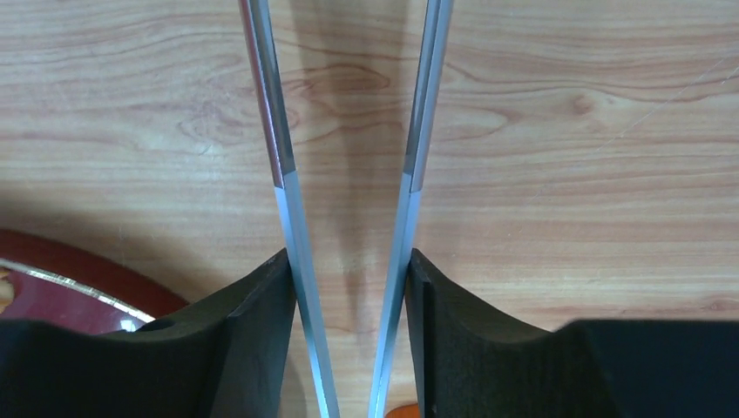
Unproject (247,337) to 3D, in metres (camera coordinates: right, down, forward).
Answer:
(-0.027, 0.029, 0.083)

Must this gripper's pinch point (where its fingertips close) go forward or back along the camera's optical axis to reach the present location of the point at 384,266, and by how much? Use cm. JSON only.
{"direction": "forward", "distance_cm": 3.3}

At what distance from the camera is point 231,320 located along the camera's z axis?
0.253 feet

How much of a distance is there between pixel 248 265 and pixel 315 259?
3.1cm

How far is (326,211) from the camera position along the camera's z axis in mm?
166

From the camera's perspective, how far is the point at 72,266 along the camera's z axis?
0.492ft

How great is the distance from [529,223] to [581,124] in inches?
1.94

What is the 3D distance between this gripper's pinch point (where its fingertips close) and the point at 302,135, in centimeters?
5.2

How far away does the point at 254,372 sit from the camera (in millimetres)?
90

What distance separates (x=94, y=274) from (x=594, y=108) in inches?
8.56

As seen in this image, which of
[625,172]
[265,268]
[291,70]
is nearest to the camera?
[265,268]

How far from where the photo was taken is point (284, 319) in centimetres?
12.2

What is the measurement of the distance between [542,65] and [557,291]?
0.12m

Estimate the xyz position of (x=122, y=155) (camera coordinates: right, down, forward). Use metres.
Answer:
(-0.097, -0.020, 0.147)

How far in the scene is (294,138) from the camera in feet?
0.49

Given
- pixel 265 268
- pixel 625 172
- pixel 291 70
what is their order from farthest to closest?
pixel 625 172
pixel 291 70
pixel 265 268

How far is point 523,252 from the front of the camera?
0.606 ft

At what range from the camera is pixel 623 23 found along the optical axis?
14.0cm

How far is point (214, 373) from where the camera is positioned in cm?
6.7

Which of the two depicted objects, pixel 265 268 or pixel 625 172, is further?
pixel 625 172

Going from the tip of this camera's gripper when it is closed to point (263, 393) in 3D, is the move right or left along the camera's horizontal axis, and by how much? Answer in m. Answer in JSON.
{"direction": "left", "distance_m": 0.021}

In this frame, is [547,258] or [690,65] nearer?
[690,65]

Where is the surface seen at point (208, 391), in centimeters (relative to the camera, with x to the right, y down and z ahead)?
(-2.7, 3.2, 6.4)

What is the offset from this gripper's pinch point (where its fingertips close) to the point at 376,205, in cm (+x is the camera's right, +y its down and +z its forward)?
(1.1, -2.0, 1.7)

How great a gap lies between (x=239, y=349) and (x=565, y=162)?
0.496 ft

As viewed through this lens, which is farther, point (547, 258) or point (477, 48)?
point (547, 258)

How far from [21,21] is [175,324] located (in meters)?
0.13
